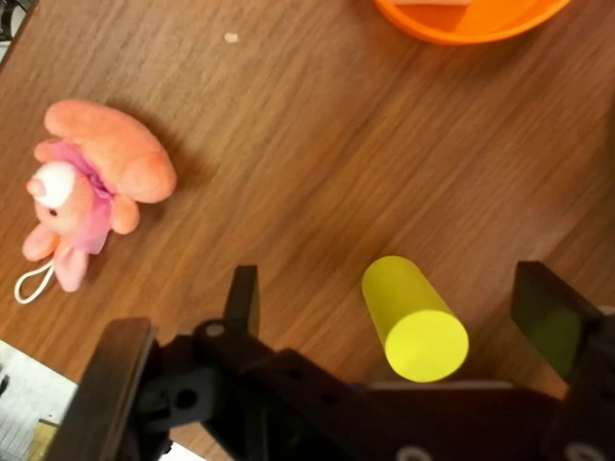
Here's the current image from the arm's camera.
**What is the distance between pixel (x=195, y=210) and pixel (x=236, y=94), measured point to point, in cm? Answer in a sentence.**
The straight-line distance between pixel (x=195, y=210) and pixel (x=236, y=94) is 5.7 cm.

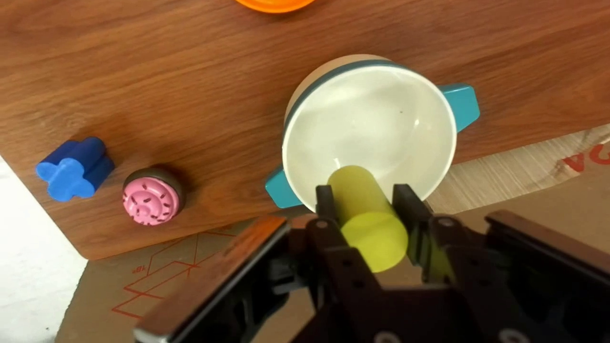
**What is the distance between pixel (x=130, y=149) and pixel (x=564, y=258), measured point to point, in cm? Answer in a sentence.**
The straight-line distance between pixel (x=130, y=149) and pixel (x=564, y=258) is 30.7 cm.

